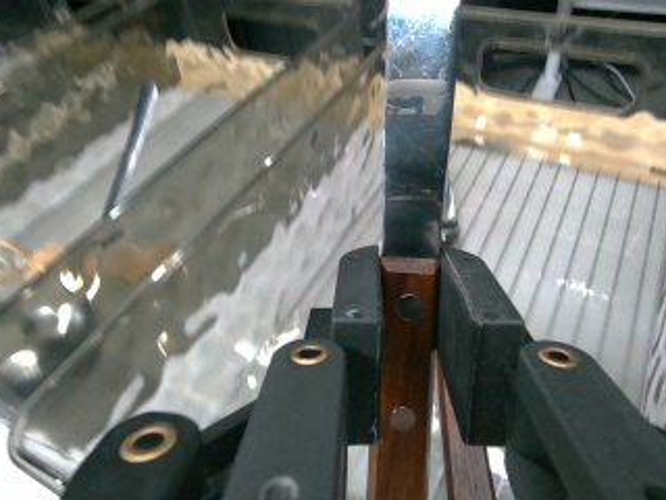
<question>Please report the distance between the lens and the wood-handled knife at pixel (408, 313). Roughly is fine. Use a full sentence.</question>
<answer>The image puts the wood-handled knife at pixel (408, 313) at a depth of 3 inches.</answer>
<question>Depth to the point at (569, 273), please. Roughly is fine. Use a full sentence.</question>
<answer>The range from the camera to the point at (569, 273) is 8 inches.</answer>
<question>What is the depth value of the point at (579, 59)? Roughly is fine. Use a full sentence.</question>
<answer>The distance between the lens and the point at (579, 59) is 9 inches.</answer>
